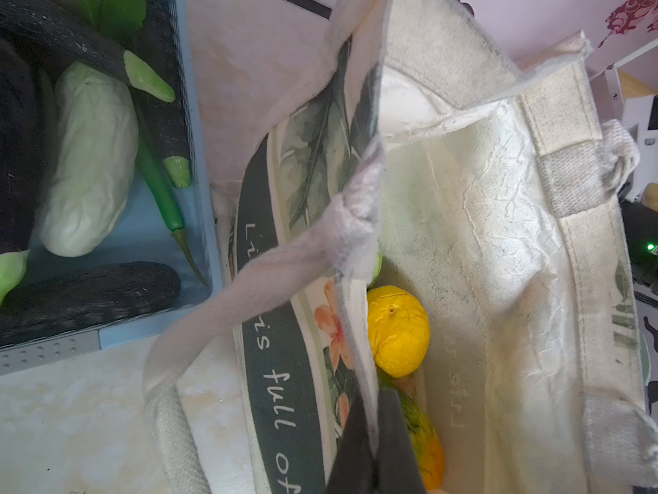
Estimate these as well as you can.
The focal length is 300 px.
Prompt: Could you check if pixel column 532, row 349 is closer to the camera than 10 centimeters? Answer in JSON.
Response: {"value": false}

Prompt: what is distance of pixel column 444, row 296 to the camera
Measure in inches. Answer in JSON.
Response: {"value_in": 9.8}

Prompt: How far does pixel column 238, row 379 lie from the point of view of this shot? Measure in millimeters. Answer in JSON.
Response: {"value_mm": 284}

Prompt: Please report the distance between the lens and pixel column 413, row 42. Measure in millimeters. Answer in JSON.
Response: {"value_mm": 105}

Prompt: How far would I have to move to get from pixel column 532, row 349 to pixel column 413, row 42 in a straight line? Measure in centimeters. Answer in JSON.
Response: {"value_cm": 20.5}

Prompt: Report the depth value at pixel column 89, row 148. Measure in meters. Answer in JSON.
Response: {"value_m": 0.232}

